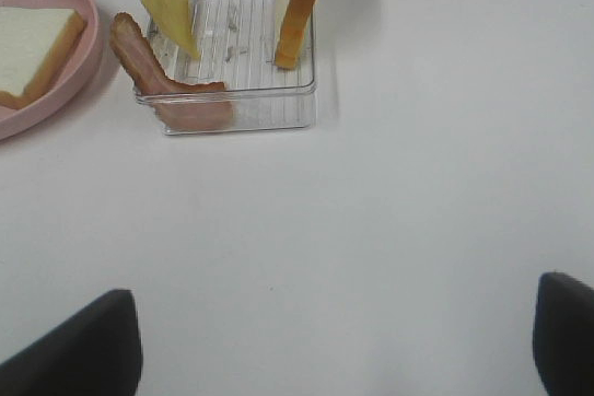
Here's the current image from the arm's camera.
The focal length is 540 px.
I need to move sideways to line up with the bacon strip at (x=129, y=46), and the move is 5.3 inches left.
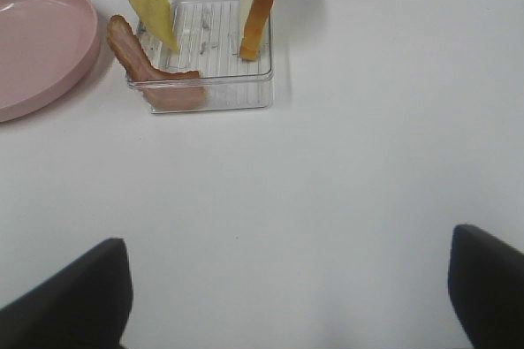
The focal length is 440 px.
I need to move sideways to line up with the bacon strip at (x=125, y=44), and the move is 5.2 inches left.
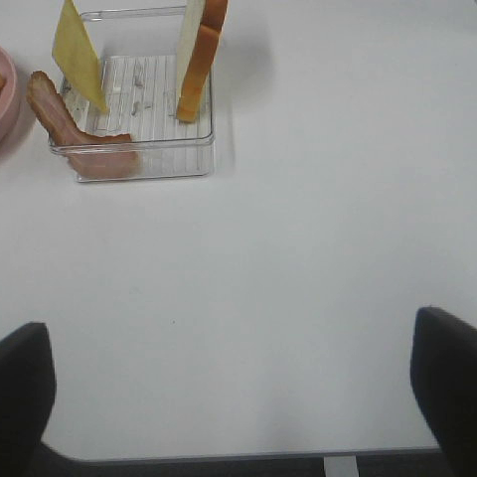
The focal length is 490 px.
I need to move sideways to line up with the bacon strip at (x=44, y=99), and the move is 5.3 inches left.
